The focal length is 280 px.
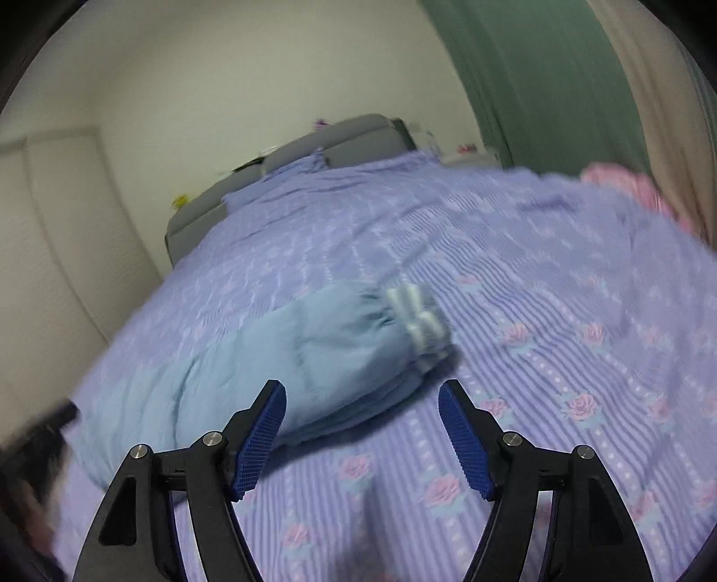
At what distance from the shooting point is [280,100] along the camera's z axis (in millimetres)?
1457

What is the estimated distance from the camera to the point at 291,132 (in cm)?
158.8

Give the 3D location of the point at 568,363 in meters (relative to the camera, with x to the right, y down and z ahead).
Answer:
(0.152, 0.041, 0.155)

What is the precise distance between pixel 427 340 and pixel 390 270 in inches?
6.87

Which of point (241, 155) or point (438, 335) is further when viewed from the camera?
point (241, 155)

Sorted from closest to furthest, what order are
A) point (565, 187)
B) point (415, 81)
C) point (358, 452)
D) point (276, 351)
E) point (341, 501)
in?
point (341, 501) < point (358, 452) < point (276, 351) < point (565, 187) < point (415, 81)

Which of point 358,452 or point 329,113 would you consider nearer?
point 358,452

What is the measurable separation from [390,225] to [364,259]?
0.125 metres

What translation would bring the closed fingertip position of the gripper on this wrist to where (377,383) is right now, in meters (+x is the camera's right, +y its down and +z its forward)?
(0.011, 0.014, 0.050)

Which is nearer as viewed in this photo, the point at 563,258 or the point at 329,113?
the point at 563,258

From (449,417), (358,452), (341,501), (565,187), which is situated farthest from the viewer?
(565,187)

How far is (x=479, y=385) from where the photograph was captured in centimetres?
17.9

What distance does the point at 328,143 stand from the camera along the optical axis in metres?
1.435

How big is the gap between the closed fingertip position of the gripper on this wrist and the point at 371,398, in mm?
62

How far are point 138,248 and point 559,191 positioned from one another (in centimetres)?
261.3

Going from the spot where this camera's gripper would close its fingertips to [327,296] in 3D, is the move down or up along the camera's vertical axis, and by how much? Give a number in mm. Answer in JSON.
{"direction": "up", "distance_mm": 45}

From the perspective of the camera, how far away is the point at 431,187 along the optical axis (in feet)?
2.038

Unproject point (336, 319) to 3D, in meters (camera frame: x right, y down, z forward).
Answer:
(-0.016, 0.009, 0.199)

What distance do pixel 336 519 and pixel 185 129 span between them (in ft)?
7.699

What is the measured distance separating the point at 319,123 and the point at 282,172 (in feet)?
1.693

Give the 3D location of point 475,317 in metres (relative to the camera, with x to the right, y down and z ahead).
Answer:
(0.103, 0.008, 0.231)

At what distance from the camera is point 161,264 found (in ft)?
6.290

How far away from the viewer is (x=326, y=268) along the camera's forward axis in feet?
1.426

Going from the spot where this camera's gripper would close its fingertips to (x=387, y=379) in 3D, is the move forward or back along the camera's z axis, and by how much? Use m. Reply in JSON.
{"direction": "forward", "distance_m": 0.054}

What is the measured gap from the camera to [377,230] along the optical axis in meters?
0.495

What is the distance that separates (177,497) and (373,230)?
496mm

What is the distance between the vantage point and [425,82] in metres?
1.436
